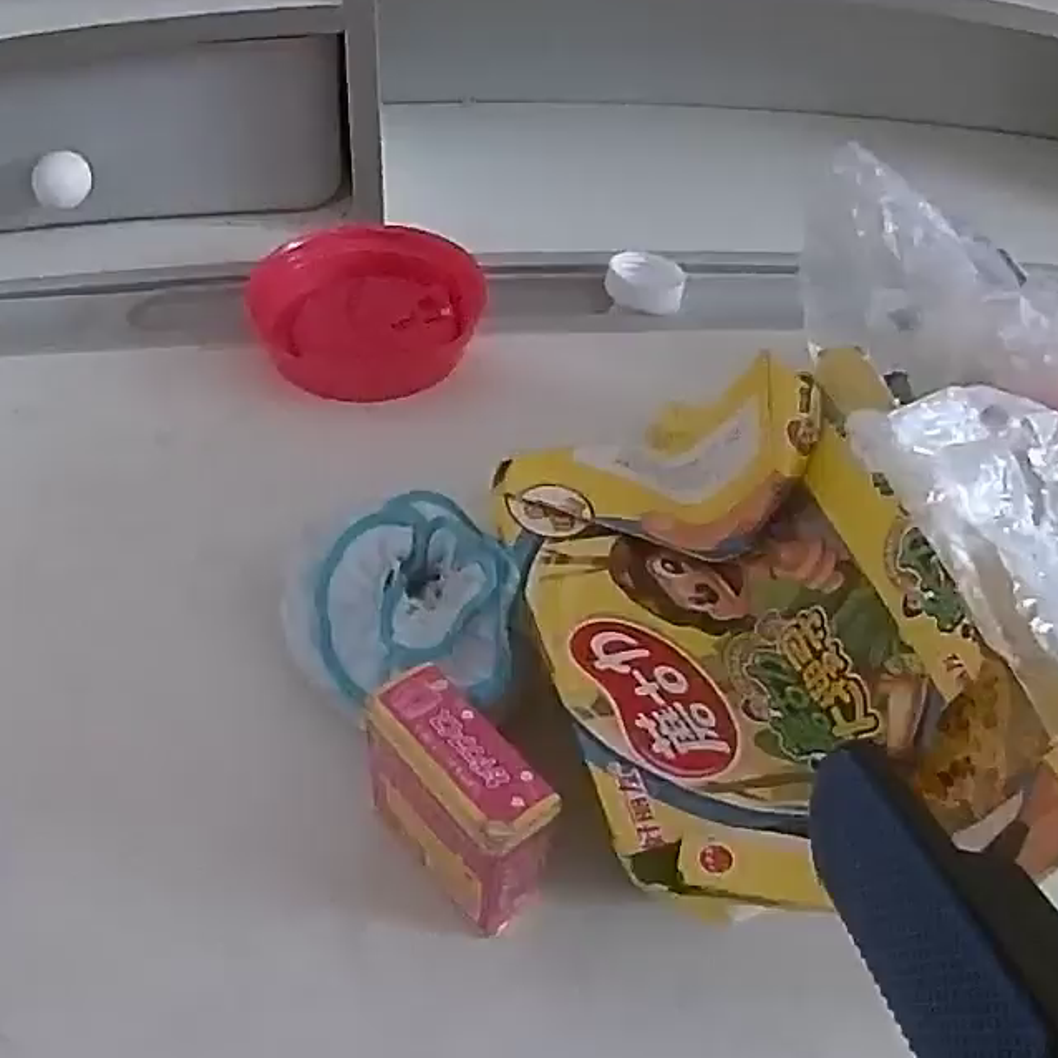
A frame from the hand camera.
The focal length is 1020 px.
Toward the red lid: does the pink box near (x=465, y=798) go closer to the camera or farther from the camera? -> farther
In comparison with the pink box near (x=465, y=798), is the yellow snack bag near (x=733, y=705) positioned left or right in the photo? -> right
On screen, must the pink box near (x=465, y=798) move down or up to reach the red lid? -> up
